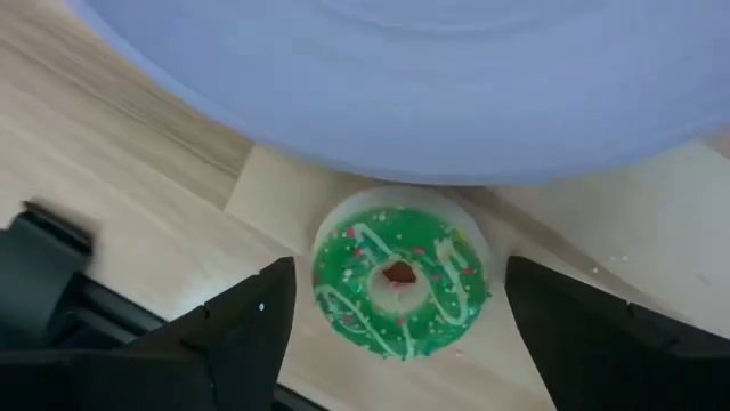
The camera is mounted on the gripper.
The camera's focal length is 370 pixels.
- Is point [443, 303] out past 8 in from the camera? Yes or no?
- no
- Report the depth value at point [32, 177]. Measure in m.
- ~0.115 m
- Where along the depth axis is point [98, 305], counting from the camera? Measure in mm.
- ~130 mm
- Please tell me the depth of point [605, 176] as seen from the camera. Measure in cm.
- ~9.6 cm
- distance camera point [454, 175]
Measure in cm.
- ~7.6 cm
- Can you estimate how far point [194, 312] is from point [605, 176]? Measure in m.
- ~0.102 m
